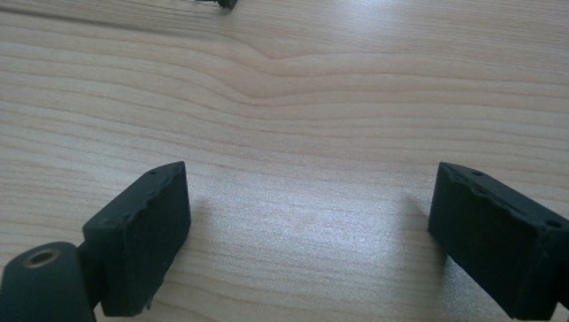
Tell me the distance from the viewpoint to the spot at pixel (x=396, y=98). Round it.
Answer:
~5 in.
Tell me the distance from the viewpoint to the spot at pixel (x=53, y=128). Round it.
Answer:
~5 in.
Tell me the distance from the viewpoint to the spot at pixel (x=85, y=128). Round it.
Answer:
~5 in.
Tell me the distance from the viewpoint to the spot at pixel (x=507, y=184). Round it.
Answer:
~4 in.
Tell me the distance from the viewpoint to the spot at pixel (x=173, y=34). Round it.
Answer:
~6 in.
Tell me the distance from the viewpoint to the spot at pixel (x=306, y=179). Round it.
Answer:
~5 in.
